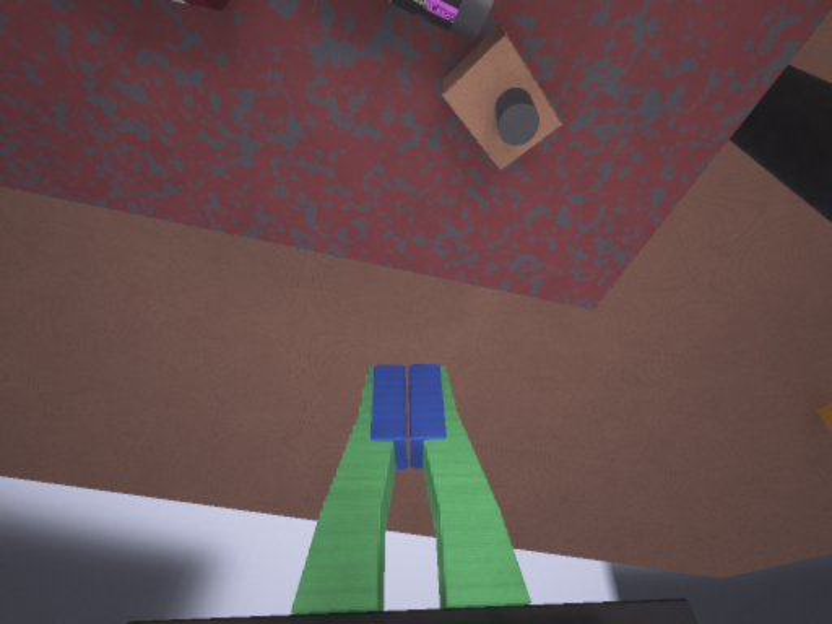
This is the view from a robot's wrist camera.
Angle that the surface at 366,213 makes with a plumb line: 90°
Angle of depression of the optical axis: 44°
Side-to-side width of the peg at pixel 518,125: 23mm
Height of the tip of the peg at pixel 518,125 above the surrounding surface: 29mm
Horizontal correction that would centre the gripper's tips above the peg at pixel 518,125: 55mm
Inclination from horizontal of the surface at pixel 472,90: 0°
